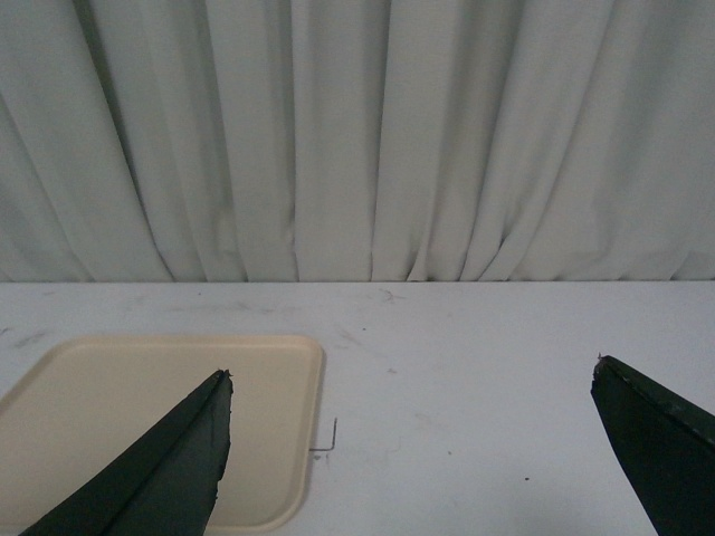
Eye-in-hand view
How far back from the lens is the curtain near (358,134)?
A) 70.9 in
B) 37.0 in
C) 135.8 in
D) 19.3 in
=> D) 19.3 in
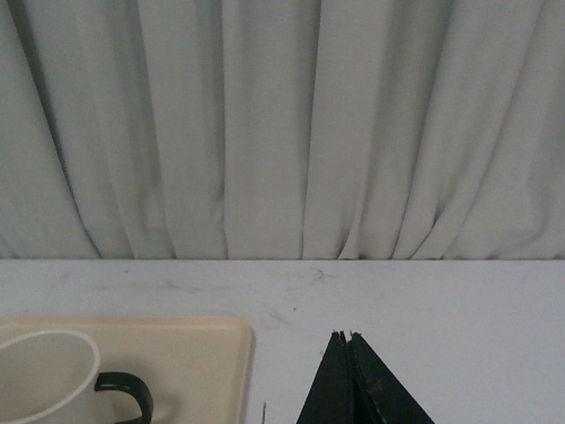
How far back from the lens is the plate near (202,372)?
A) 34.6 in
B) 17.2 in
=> B) 17.2 in
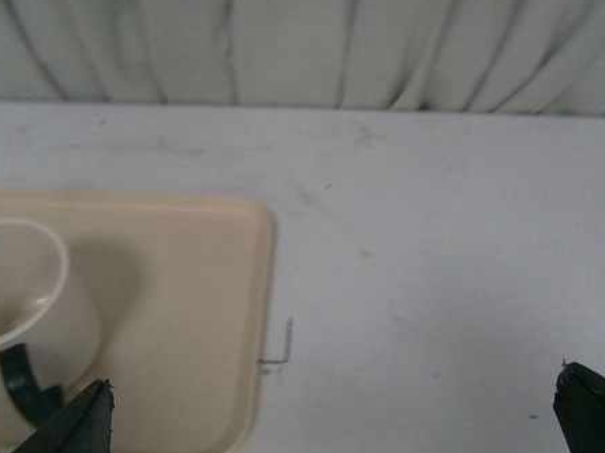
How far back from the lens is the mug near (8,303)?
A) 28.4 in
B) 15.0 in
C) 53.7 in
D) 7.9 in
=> B) 15.0 in
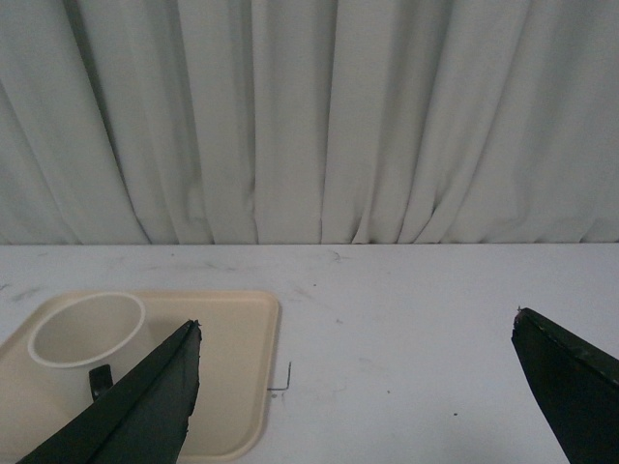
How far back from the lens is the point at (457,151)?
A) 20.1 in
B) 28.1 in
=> A) 20.1 in
